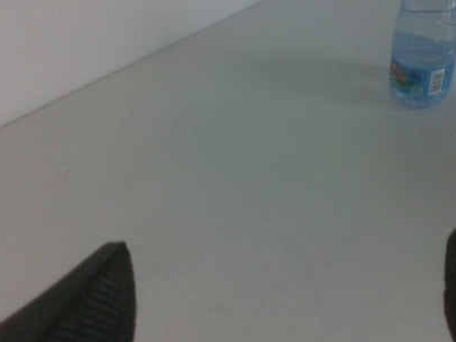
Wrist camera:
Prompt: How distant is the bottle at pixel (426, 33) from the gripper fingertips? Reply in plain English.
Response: approx 40.6 centimeters

